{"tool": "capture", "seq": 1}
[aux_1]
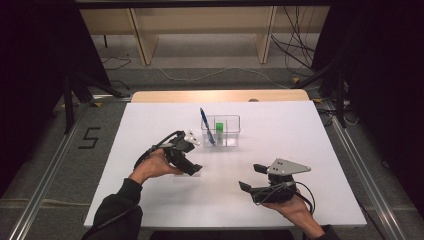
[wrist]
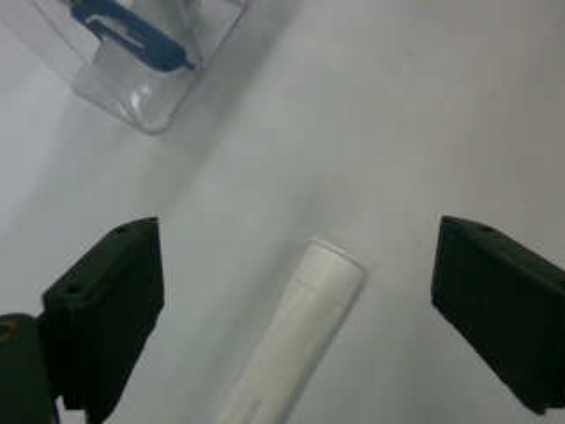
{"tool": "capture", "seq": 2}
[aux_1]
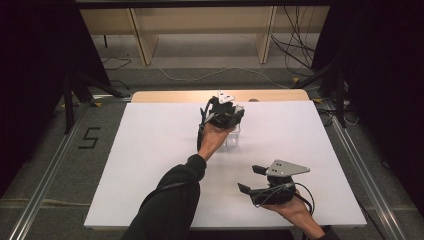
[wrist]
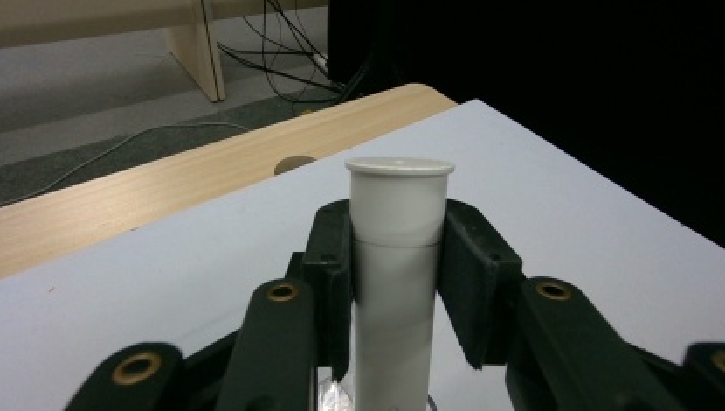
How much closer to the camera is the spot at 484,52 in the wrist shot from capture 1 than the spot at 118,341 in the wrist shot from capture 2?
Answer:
3.5 centimetres
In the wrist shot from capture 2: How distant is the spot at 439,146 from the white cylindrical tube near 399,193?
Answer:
33.4 centimetres
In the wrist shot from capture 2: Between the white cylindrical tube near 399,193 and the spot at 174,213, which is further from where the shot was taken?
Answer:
the spot at 174,213
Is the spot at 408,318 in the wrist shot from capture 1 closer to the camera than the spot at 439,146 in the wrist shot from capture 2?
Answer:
yep
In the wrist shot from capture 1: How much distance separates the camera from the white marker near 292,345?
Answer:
14.0 centimetres
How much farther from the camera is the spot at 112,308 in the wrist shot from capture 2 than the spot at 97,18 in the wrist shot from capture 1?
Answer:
11.5 centimetres
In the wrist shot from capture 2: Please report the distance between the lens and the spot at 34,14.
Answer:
110.1 centimetres
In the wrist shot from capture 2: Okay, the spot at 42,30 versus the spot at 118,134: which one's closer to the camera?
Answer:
the spot at 42,30
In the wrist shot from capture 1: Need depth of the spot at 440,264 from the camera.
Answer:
9.9 centimetres
